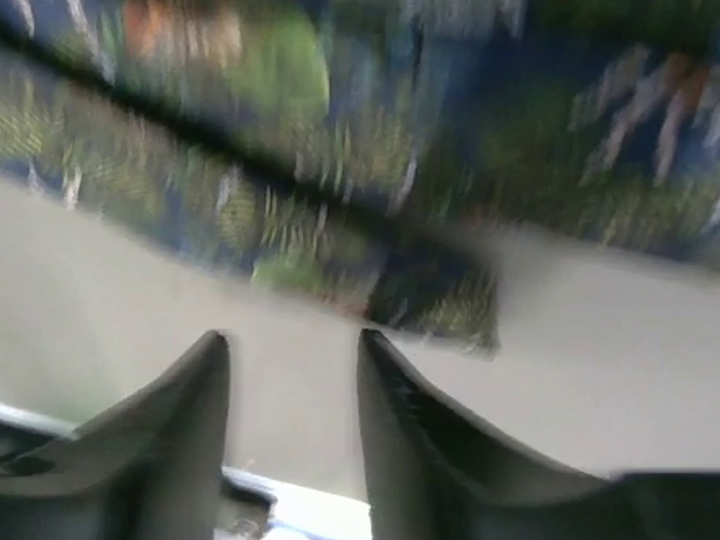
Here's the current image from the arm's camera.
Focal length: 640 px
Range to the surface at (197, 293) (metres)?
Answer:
Close to 0.158 metres.
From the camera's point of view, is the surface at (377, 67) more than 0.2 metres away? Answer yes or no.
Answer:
no
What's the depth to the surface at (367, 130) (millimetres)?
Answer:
The camera is 101 millimetres from the surface at (367, 130).
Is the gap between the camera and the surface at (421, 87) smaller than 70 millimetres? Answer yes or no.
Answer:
no
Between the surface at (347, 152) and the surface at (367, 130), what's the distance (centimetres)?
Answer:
About 0.6 centimetres, straight-line.
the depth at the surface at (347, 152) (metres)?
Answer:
Roughly 0.106 metres.
